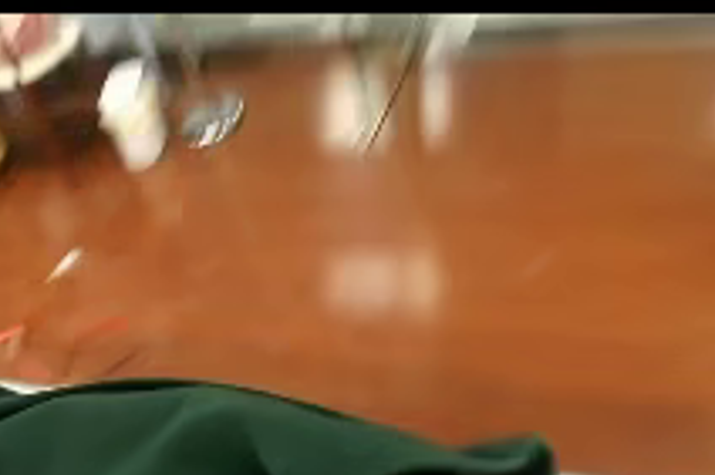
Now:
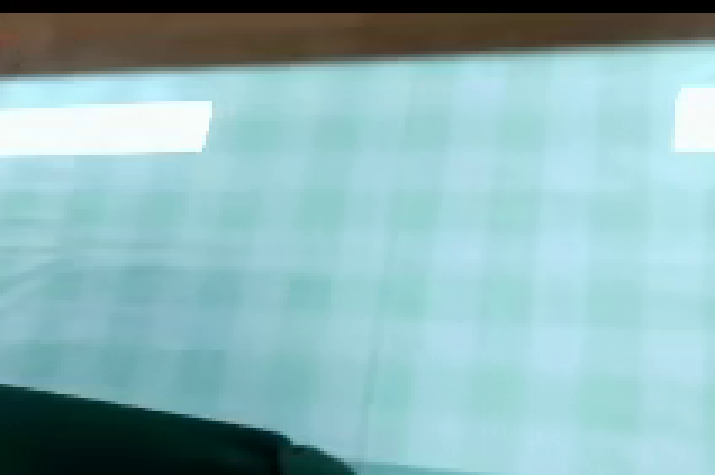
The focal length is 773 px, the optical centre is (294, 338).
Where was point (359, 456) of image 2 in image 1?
out of view
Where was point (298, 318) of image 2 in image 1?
out of view
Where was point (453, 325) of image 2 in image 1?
out of view
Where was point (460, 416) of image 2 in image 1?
out of view
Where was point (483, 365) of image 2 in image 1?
out of view
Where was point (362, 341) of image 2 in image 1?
out of view
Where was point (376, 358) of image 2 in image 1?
out of view
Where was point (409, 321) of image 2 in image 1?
out of view
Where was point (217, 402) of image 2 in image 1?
out of view
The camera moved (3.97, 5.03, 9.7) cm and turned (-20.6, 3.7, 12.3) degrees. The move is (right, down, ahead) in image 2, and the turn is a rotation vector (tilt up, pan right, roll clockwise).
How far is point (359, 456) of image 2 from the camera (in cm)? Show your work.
Same point in image 1: out of view, so can't triangulate
Depth ≈ 58.4 cm
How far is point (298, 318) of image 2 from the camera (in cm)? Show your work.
Same point in image 1: out of view, so can't triangulate
Depth ≈ 63.8 cm
